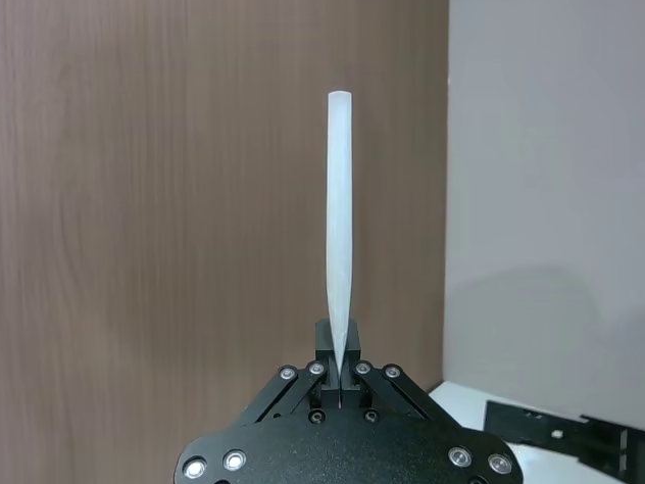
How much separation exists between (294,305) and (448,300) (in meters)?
0.423

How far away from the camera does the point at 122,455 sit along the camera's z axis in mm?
321

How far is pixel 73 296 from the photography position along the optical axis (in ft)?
0.954

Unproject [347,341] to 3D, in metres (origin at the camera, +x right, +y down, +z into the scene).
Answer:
(0.010, 0.041, 0.168)

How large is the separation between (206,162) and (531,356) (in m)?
0.631

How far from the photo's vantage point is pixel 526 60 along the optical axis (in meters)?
0.631

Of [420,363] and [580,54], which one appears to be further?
[420,363]

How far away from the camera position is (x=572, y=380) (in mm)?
653

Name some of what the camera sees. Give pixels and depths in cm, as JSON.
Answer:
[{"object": "straw", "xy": [341, 231], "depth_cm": 17.3}]

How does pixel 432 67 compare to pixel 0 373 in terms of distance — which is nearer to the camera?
pixel 0 373

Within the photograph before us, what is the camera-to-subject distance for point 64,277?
28.6cm

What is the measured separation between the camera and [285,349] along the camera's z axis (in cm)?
47.3

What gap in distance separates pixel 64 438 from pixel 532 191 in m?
0.676

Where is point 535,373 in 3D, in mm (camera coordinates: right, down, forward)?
(368, 227, 695)

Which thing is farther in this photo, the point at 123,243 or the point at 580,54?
the point at 580,54

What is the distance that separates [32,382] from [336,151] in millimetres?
260

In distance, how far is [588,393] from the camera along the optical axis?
63.8cm

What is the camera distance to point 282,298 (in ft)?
1.529
